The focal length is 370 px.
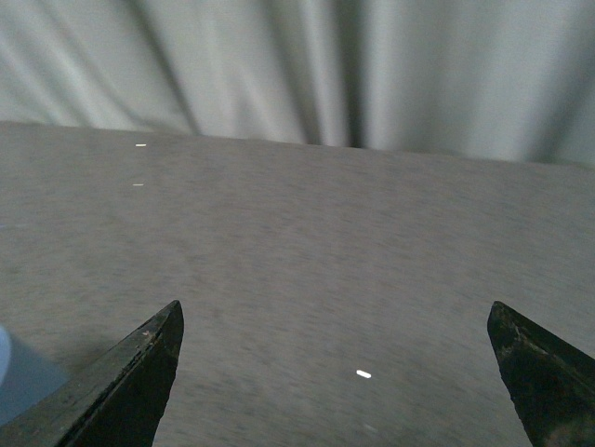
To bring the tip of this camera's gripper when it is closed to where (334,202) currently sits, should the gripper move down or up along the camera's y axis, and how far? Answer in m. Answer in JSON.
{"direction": "up", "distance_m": 0.050}

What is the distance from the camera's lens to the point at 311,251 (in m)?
0.356

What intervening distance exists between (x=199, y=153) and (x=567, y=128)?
1.412ft

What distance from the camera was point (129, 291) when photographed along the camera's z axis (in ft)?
1.161

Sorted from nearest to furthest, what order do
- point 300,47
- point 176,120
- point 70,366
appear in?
point 70,366 < point 300,47 < point 176,120

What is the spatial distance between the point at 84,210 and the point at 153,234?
0.110 m

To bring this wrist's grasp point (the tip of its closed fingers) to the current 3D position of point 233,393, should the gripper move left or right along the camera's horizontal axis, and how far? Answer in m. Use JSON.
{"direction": "left", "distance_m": 0.056}

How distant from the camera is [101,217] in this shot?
1.402 feet

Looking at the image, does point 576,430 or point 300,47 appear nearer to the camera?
point 576,430

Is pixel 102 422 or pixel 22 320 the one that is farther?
pixel 22 320

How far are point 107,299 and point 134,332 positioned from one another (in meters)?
0.308

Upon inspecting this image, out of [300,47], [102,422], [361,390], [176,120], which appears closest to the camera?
[102,422]

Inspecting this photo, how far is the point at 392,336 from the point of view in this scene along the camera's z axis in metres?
0.291

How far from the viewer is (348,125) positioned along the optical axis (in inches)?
17.71

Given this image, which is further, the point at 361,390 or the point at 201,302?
the point at 201,302

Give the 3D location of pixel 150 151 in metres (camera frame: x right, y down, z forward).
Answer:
(-0.201, -0.104, 0.502)

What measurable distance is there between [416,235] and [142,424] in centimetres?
31.2

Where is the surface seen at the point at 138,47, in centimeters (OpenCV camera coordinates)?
(-18.4, -20.8, 42.2)

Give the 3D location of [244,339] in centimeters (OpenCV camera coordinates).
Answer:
(-4.5, 9.2, 30.6)

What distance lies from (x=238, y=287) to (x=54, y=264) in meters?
0.211

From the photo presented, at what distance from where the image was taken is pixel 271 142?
48.2cm

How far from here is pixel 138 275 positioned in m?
0.366

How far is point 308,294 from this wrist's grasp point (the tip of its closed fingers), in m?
0.229

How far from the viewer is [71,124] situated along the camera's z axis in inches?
22.51

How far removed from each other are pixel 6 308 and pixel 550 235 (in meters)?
0.521

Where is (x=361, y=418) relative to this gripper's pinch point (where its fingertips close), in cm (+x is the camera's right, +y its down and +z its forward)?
(3.6, 11.0, 15.5)

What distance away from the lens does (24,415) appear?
6.1cm
